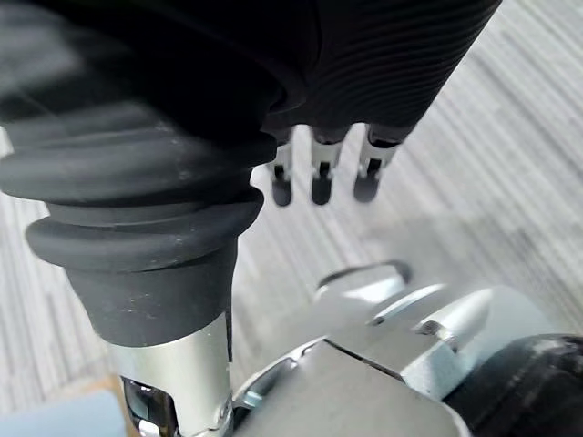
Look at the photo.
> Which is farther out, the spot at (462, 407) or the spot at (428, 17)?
spot at (462, 407)
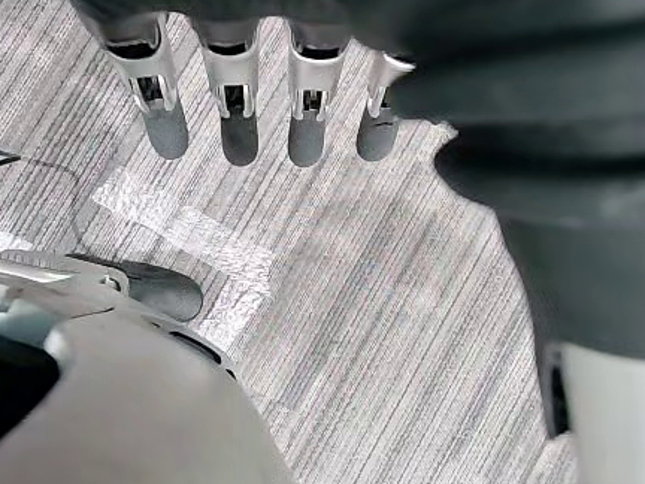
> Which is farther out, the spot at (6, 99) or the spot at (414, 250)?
spot at (414, 250)
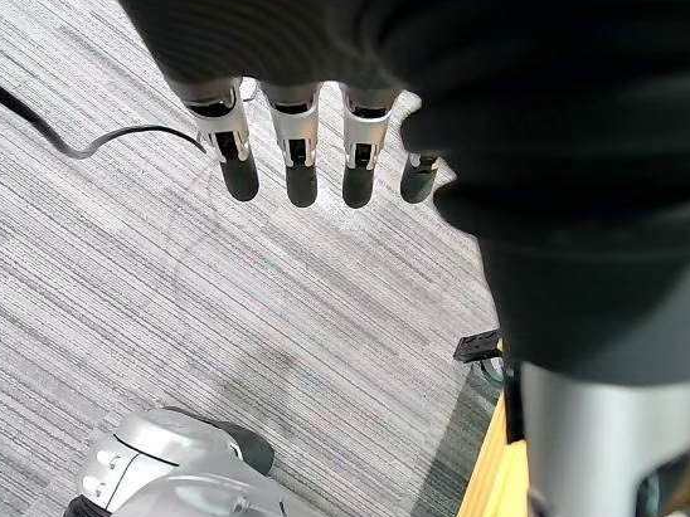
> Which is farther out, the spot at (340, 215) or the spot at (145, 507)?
spot at (340, 215)
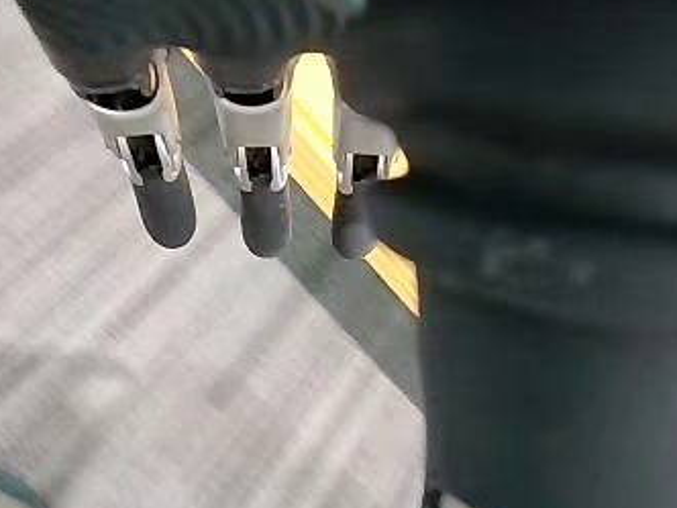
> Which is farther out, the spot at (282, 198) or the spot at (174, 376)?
spot at (174, 376)
